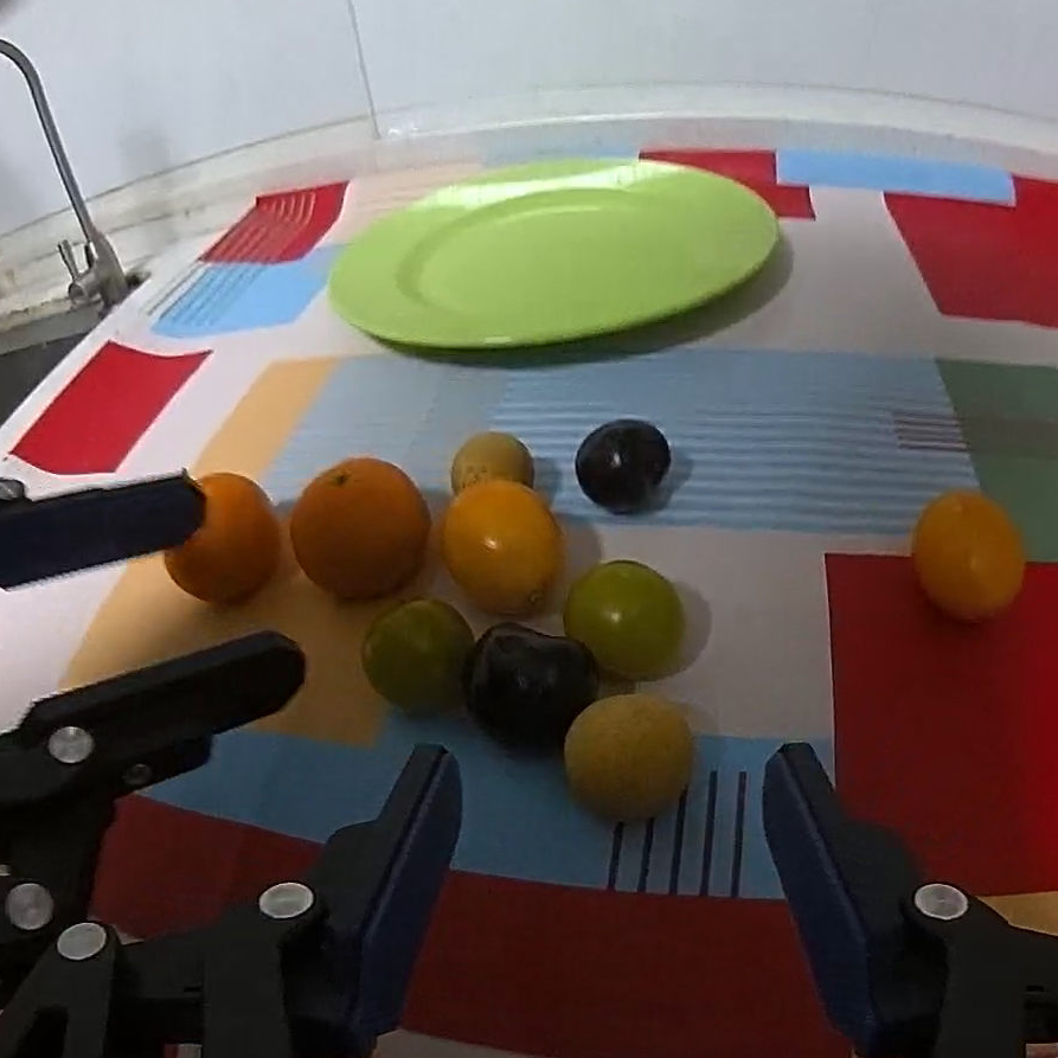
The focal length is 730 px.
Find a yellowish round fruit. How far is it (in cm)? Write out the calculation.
Location: (630, 745)
Opposite edges: (564, 757), (692, 757)
Apparent size = 692 − 564 = 128 px
Physical size ≈ 2.6 cm
Distance from the camera = focal length × physical size ÷ apparent size = 730 × 2.6 ÷ 128 = 14.8 cm
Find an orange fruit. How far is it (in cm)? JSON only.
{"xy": [360, 521], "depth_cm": 18.6}
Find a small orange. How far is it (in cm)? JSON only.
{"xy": [229, 558], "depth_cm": 19.3}
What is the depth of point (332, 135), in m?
0.43
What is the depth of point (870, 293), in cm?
30.2
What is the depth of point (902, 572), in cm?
19.5
